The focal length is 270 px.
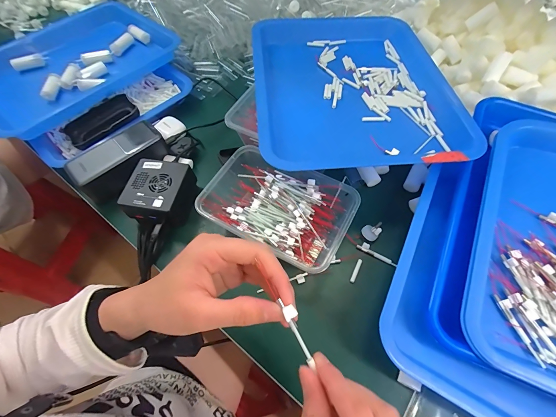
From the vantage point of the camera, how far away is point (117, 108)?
444 mm

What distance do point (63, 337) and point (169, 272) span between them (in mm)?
125

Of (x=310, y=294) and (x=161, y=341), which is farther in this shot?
(x=310, y=294)

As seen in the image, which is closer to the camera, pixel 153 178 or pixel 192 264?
pixel 192 264

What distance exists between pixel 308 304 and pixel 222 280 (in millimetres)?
143

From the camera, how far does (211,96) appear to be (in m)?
0.51

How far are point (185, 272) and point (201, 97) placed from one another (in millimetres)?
412

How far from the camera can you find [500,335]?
0.843 feet

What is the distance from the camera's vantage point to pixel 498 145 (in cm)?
31.9

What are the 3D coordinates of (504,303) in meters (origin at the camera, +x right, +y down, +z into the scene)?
(0.219, 0.092, 0.264)

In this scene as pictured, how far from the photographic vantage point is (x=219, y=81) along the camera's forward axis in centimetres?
51.6

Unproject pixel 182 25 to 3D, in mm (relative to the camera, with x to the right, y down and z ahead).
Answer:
(-199, -381, 565)

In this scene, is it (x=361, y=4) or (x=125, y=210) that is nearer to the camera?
(x=125, y=210)

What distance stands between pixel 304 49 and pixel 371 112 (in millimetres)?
185

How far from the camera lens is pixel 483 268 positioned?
28.0 cm

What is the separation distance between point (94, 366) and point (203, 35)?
0.57m

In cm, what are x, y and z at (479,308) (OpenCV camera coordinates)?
(19.9, 9.8, 26.9)

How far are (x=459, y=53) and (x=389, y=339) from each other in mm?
456

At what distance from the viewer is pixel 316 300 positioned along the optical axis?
1.060 feet

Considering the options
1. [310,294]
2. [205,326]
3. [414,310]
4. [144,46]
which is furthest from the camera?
[144,46]

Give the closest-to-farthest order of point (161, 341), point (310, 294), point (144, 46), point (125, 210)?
point (161, 341)
point (310, 294)
point (125, 210)
point (144, 46)

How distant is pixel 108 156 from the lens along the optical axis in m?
0.38

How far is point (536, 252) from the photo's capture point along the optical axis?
27.9 cm
